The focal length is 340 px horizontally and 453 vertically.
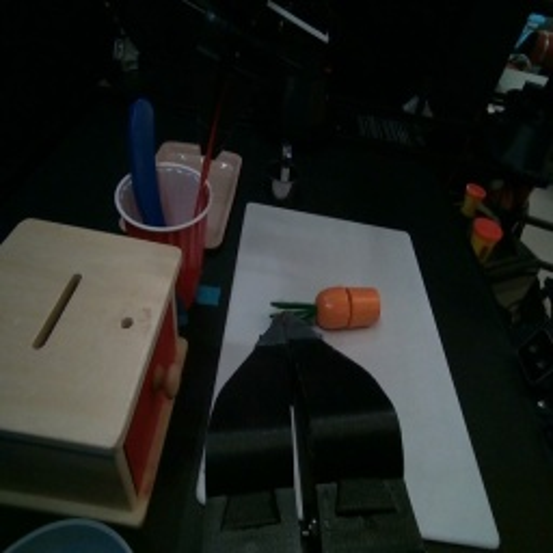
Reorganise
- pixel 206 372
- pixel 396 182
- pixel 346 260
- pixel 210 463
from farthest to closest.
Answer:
pixel 396 182 > pixel 346 260 > pixel 206 372 > pixel 210 463

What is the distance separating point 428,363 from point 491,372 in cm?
8.4

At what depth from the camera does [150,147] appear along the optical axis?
1.115ft

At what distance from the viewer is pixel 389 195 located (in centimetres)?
61.9

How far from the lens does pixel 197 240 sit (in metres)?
0.347

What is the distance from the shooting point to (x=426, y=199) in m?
0.631

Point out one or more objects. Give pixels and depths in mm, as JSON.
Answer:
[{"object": "carrot", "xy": [346, 309], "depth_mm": 392}]

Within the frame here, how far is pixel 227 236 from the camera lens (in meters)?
0.489

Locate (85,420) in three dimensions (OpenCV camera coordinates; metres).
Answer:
(-0.116, 0.064, 0.205)

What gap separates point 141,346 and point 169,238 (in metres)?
0.103

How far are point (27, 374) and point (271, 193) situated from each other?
0.413 m

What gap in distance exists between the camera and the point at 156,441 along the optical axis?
29.6 centimetres

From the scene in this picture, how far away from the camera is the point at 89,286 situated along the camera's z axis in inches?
10.22

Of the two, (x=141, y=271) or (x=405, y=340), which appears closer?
(x=141, y=271)

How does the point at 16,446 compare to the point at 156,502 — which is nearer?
the point at 16,446

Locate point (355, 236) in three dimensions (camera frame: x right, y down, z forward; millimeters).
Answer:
(124, -51, 531)

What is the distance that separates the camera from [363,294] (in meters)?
0.401

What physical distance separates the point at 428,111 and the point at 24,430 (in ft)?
3.009
